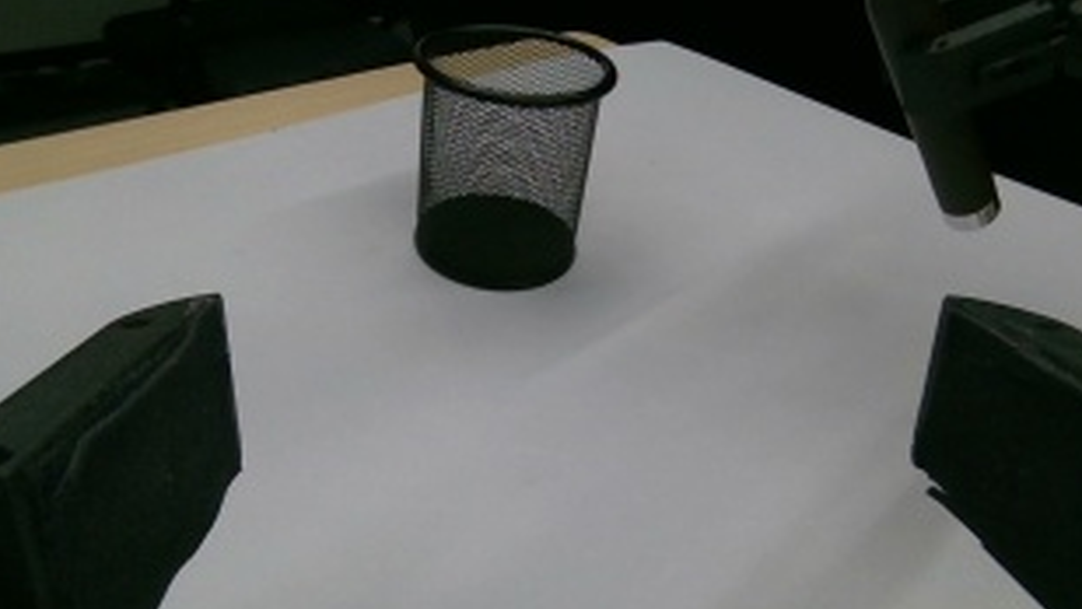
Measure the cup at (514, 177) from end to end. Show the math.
Actual span ≈ 12.8 cm
Edge pixels: (514, 26), (514, 288)
Span in the image = 288 − 26 = 262 px
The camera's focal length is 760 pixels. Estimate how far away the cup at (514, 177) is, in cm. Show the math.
Depth = focal length × actual span ÷ span in the image = 760 × 12.8 ÷ 262 = 37.1 cm
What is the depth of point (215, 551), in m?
0.239
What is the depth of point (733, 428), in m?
0.311
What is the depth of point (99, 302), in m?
0.326
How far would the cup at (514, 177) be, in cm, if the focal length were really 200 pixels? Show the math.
Depth = focal length × actual span ÷ span in the image = 200 × 12.8 ÷ 262 = 9.8 cm
